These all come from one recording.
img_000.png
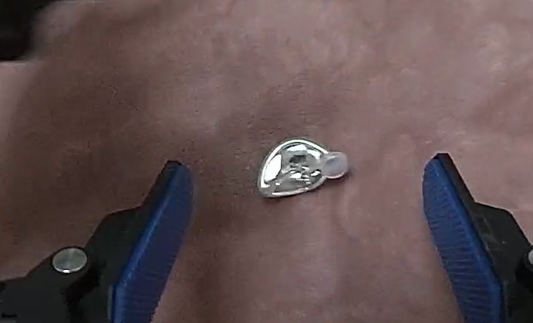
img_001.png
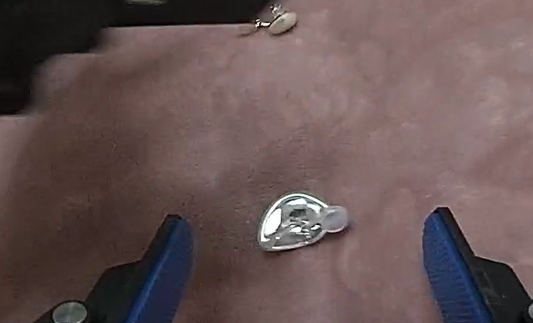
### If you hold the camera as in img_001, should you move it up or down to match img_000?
down

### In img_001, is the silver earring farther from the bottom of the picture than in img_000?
no

